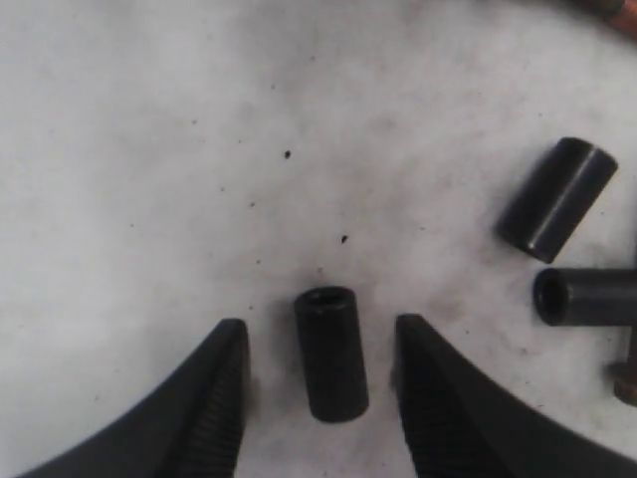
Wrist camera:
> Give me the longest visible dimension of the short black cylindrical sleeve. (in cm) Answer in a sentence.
The overall length of the short black cylindrical sleeve works out to 3.8 cm.
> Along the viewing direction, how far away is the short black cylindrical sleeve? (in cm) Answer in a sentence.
In this image, the depth of the short black cylindrical sleeve is roughly 13.3 cm.
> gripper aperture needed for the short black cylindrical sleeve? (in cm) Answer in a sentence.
To grasp the short black cylindrical sleeve, the gripper must open about 1.7 cm.
